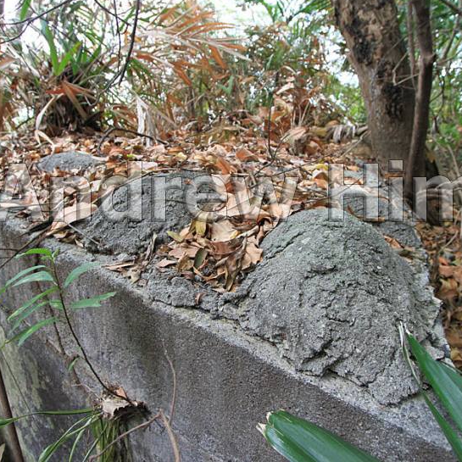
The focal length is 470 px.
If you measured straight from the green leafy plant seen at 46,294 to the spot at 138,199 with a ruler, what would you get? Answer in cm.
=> 38 centimetres
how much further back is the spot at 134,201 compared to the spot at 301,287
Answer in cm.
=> 39 centimetres
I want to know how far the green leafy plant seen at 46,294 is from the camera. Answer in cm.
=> 118 centimetres
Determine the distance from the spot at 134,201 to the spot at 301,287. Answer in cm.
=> 62 centimetres
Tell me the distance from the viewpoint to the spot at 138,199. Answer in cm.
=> 139 centimetres
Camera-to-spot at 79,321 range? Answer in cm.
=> 129 centimetres
